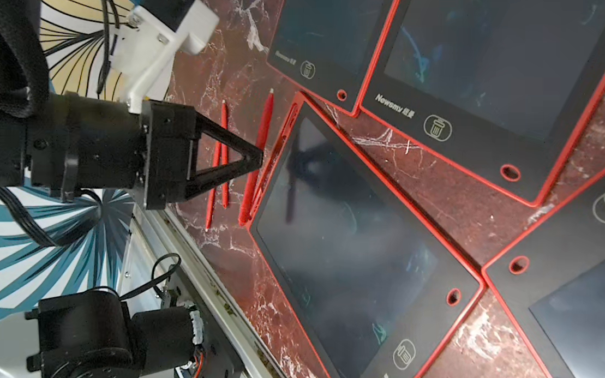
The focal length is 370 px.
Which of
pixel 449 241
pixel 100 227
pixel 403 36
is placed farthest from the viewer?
pixel 100 227

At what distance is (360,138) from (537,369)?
0.177 metres

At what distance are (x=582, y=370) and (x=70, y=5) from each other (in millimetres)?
669

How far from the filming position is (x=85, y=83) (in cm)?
59.9

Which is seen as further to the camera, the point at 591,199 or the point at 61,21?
the point at 61,21

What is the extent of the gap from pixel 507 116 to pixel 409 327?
133mm

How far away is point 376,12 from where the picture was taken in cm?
26.4

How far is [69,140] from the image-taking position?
0.803 feet

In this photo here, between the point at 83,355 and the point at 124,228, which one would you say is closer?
the point at 83,355

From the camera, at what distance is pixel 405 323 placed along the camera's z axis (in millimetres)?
229

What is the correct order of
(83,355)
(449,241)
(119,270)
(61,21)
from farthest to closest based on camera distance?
(119,270) → (61,21) → (83,355) → (449,241)

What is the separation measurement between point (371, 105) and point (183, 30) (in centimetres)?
13.9

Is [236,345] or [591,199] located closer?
[591,199]

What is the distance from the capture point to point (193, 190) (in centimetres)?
29.6

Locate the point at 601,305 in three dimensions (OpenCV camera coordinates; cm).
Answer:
(13.3, 4.9, 14.5)

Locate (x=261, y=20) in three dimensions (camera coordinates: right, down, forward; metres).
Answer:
(-0.040, -0.165, 0.399)

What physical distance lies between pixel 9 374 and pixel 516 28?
43.6 centimetres

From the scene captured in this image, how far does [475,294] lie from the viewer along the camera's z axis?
0.630 ft

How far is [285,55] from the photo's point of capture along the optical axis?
0.352 meters

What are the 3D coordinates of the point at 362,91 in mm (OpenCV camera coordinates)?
(46, -67, 270)

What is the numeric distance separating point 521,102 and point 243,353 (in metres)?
0.334

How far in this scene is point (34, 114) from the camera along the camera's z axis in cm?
23.6

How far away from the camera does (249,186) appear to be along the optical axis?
39.4 cm
